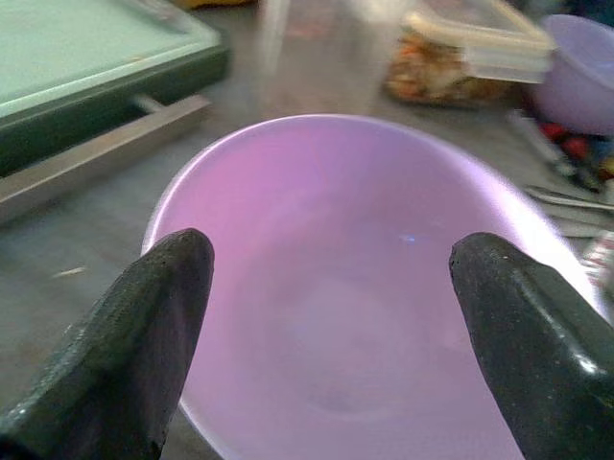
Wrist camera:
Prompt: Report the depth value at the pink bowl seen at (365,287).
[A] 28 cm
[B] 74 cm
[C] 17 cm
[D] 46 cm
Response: C

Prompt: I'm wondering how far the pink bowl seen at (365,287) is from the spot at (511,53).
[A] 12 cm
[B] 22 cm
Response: B

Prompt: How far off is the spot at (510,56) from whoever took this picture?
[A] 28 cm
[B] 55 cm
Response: A

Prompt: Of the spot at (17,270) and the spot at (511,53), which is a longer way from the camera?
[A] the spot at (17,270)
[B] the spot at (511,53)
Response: B

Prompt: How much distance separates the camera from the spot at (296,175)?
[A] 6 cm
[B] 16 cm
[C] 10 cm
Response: B

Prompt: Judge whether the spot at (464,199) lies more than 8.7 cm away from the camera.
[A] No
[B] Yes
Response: B

